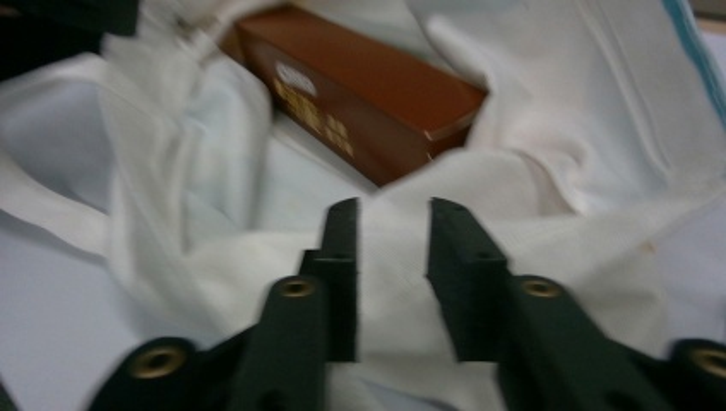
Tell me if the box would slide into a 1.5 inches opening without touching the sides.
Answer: No.
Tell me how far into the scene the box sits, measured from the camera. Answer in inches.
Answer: 7 inches.
